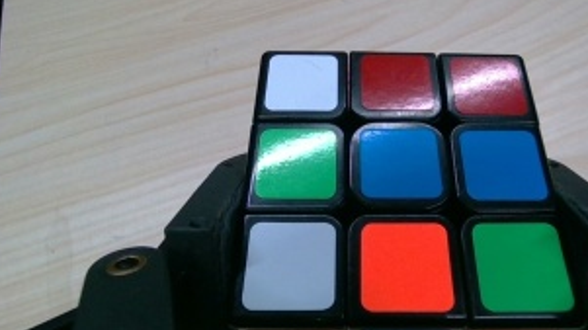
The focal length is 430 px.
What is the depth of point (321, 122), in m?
0.084
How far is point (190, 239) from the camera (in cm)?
6.6
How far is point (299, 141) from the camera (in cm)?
8.1
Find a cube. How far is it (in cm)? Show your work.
Location: (403, 196)
Edges: (243, 205), (553, 205)
Apparent size = 553 - 243 = 310 px
Actual size ≈ 5.5 cm
Distance = focal length * actual size / apparent size = 430 * 5.5 / 310 = 7.6 cm
